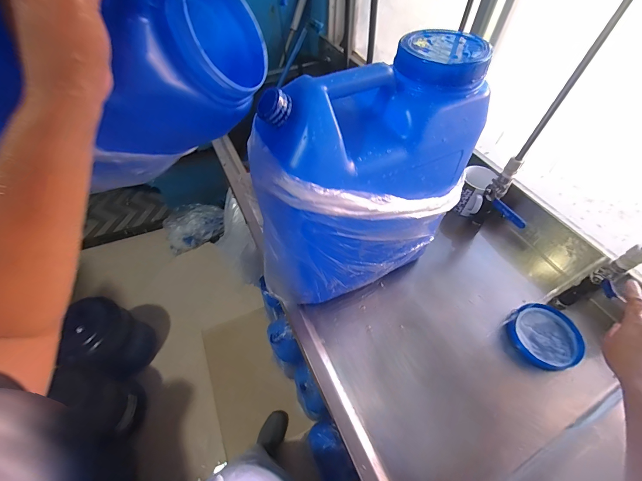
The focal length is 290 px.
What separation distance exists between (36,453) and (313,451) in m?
1.026

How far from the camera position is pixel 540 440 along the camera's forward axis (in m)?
0.477

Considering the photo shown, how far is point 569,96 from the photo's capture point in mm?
635

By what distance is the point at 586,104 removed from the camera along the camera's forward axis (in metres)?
0.618

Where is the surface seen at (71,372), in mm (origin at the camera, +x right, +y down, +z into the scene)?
(-942, 497, 1087)

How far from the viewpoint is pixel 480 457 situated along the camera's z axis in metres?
0.467

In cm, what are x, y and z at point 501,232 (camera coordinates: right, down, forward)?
(49.6, -2.3, 79.1)

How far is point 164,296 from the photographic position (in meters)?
1.744

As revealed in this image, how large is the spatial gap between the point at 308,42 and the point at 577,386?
1405mm

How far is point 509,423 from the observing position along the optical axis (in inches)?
19.34

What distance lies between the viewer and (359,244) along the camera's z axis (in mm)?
465

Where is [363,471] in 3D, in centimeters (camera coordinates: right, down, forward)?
(6.6, 36.0, 44.8)

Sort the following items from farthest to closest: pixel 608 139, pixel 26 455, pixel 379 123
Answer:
pixel 26 455, pixel 608 139, pixel 379 123

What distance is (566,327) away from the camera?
22.32 inches

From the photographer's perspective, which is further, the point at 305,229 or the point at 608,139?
the point at 608,139

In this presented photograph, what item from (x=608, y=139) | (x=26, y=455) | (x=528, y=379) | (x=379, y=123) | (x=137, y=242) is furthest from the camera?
(x=137, y=242)

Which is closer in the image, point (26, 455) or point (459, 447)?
point (459, 447)

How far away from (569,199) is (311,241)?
0.652 metres

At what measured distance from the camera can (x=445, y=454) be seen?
18.75 inches

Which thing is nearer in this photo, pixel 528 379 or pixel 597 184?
pixel 528 379

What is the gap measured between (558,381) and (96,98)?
2.521 ft

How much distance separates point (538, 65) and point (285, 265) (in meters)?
0.755

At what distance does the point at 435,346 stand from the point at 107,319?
1.255 meters
